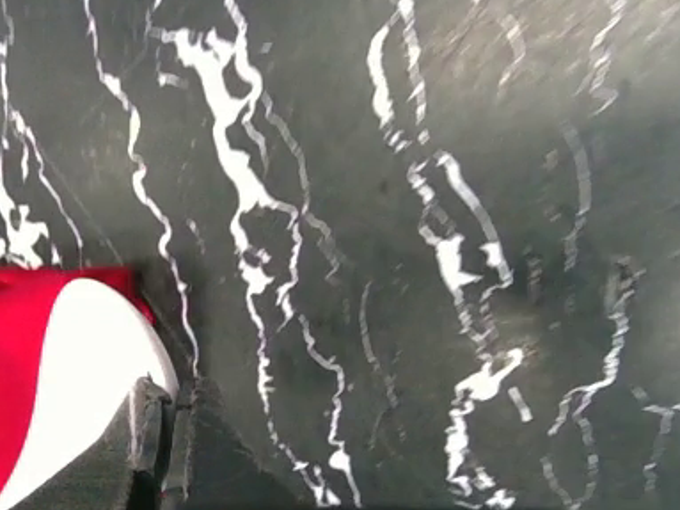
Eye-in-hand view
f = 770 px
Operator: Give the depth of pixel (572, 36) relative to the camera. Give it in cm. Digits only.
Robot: 22.4
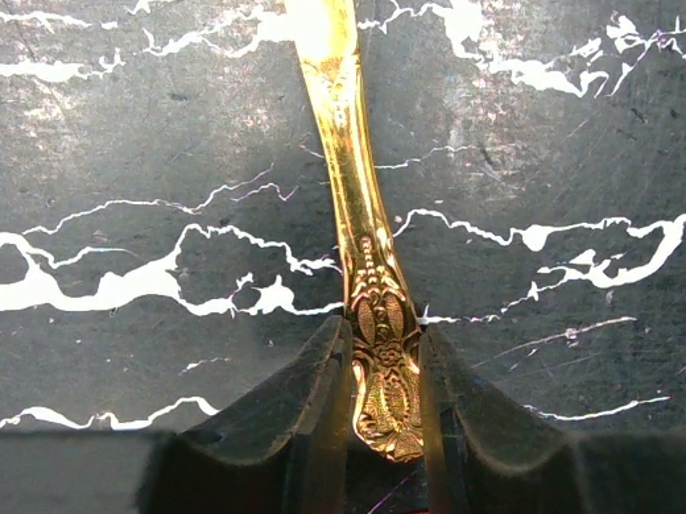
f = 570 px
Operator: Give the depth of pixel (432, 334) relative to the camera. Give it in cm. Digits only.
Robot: 12.9
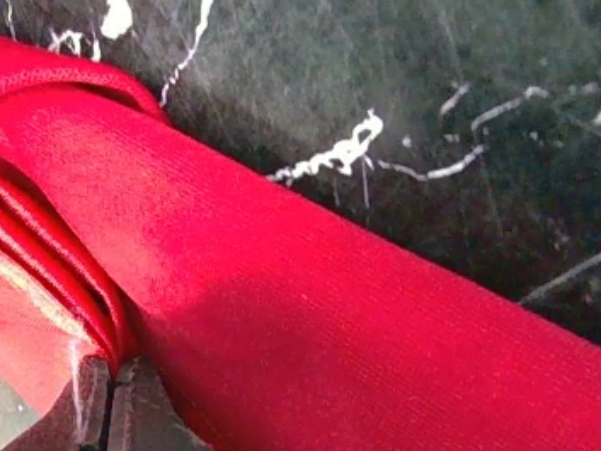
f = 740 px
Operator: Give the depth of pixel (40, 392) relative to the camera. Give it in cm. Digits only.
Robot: 16.4
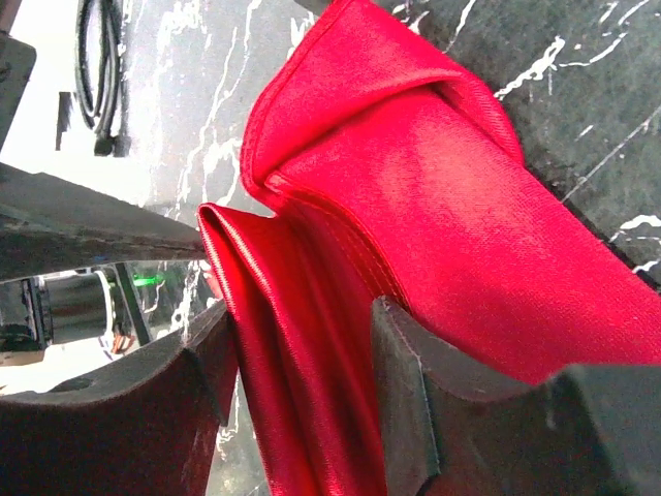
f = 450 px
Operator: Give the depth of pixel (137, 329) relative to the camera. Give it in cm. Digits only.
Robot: 38.7
